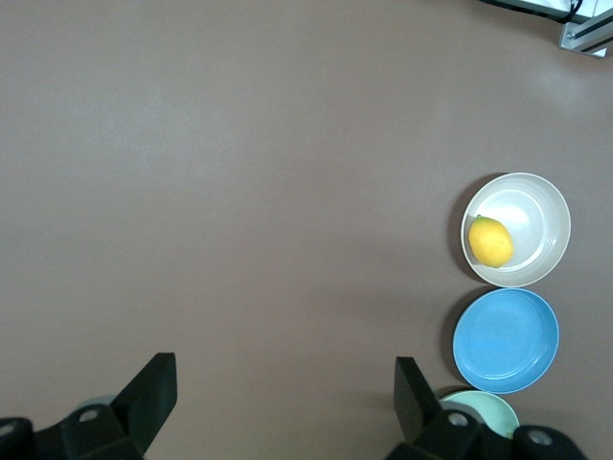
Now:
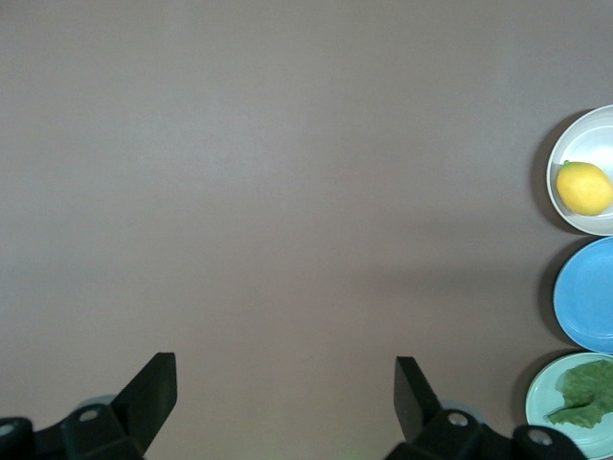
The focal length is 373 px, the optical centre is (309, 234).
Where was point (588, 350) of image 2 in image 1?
[476, 388]
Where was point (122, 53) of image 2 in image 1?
[61, 24]
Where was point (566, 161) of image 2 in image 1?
[479, 215]
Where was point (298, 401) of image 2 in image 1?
[199, 415]
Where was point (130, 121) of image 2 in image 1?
[60, 98]
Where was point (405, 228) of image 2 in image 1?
[330, 255]
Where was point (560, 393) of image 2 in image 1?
hidden
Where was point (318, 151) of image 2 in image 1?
[256, 167]
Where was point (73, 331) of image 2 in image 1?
out of view
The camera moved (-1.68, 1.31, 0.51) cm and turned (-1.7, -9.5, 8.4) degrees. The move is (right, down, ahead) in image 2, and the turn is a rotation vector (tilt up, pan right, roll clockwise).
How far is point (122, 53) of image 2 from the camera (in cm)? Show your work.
Match in image 1: (61, 24)
Lens distortion: small
Corrected for the turn = (61, 24) rotated by (1.7, 9.5, -8.4) degrees = (114, 61)
Parallax in x = 114 - 122 = -8 px, too small to triangulate
Depth by eye ≈ 60.4 cm
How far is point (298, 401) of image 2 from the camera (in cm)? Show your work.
Match in image 1: (199, 415)
Lens distortion: small
Corrected for the turn = (199, 415) rotated by (1.7, 9.5, -8.4) degrees = (290, 406)
Parallax in x = 290 - 298 = -8 px, too small to triangulate
Depth by eye ≈ 67.6 cm
